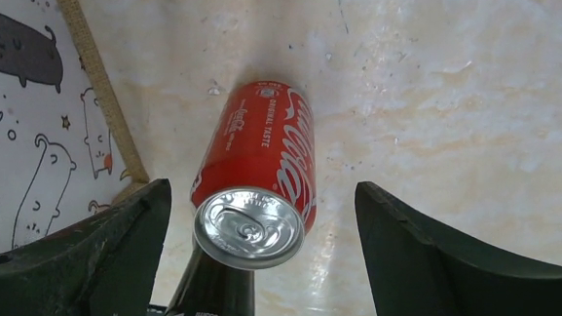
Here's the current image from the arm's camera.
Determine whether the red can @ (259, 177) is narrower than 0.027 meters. no
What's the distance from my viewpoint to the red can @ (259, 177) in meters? Measured from the camera, the red can @ (259, 177) is 0.175 meters away.
